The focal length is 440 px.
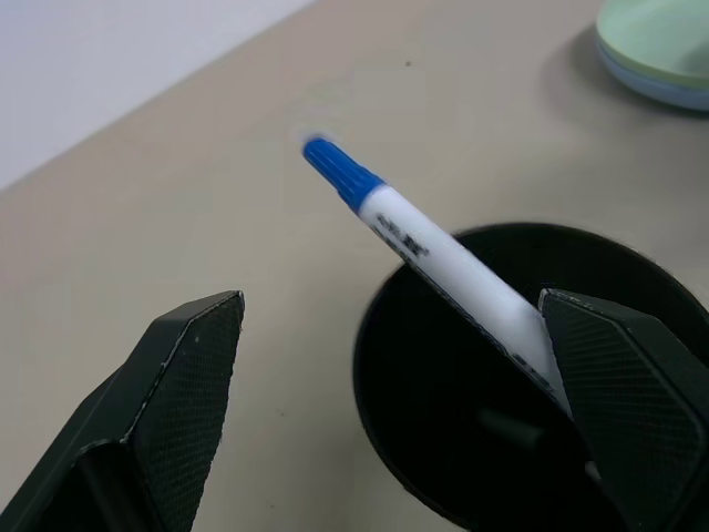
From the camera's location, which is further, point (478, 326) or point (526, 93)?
point (526, 93)

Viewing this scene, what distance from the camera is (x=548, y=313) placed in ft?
0.330

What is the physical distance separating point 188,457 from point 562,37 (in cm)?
42.5

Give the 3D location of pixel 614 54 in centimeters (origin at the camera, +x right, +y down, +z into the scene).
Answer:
(17.7, -14.5, 29.2)

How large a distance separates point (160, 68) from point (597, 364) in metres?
0.531

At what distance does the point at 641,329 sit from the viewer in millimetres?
71

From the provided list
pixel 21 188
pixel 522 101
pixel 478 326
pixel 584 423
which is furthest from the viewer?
pixel 21 188

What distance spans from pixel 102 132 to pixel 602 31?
1.593 feet

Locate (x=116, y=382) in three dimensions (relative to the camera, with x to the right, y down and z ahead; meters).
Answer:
(-0.035, 0.017, 0.063)

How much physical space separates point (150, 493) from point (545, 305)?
0.089m

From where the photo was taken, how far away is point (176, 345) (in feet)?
0.222

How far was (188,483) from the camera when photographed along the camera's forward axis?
70mm

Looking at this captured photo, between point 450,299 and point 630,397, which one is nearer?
point 630,397

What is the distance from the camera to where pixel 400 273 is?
144mm

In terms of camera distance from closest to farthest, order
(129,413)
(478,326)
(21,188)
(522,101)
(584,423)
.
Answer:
(129,413), (584,423), (478,326), (522,101), (21,188)

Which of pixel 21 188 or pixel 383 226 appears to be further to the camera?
pixel 21 188

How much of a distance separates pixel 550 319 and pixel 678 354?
0.033m

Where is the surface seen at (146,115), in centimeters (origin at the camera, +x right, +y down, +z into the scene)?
(-22.6, -16.6, 47.1)

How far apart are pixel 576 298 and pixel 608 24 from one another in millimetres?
326

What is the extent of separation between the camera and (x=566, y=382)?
0.298 feet

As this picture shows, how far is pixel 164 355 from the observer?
66mm

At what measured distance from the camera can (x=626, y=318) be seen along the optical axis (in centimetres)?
7.4

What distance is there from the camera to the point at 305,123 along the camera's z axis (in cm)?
38.2
